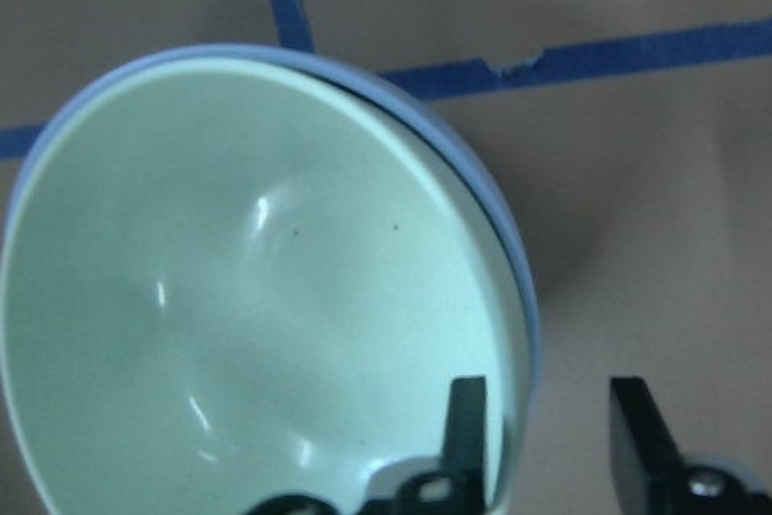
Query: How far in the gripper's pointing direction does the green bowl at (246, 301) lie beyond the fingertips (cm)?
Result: 5.2
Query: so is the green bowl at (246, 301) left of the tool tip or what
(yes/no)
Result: Yes.
